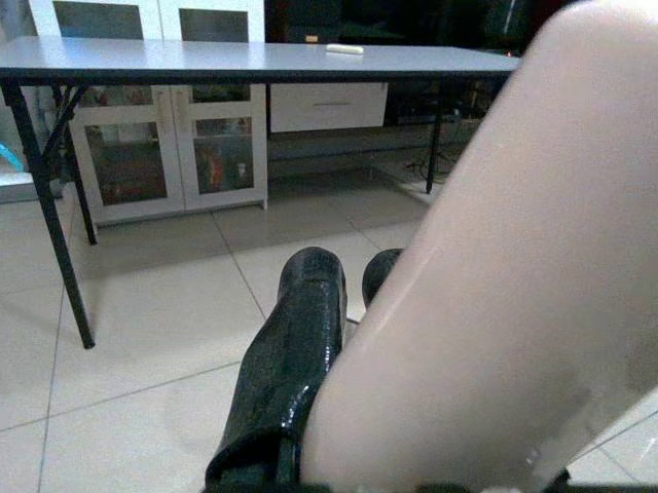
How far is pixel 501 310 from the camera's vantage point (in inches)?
2.15

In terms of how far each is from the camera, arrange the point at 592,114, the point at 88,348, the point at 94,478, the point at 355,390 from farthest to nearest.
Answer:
the point at 88,348
the point at 94,478
the point at 355,390
the point at 592,114

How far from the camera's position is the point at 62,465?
77.1 cm

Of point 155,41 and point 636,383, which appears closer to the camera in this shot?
point 636,383

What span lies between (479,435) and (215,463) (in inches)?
1.78

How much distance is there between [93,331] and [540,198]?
120.9 centimetres

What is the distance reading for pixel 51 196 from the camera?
83.6 centimetres

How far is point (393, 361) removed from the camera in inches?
2.52

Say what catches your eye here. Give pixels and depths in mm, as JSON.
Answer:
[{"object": "beige dustpan handle", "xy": [492, 299], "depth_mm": 55}]

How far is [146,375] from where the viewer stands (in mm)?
952

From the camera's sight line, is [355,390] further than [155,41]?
No

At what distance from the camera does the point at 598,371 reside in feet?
0.19

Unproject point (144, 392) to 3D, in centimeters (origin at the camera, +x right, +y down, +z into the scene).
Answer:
(-40.6, 33.0, 91.3)

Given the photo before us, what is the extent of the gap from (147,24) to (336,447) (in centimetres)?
146.9

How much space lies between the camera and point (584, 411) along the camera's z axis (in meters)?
0.06

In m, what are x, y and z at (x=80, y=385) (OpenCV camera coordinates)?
(-0.549, 0.316, 0.918)

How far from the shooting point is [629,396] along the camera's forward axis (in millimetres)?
66

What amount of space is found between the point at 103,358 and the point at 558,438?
1.11m
